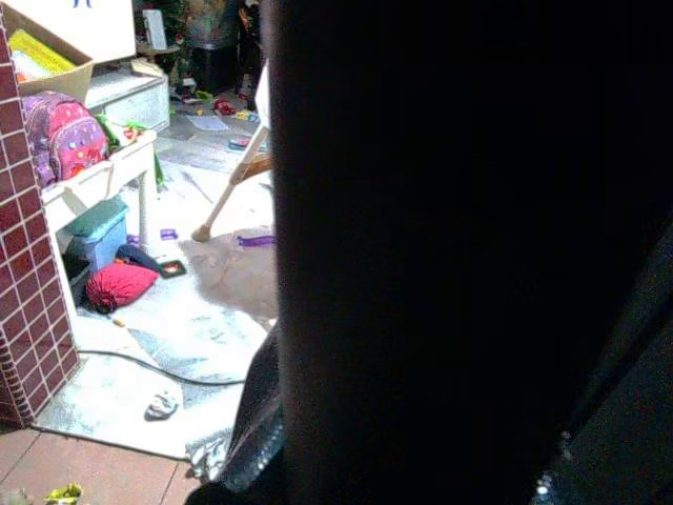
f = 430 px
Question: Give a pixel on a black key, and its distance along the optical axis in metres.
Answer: There isn't a black key in this view.

Question: Locate a pink bag with one point.
Answer: (118,285)

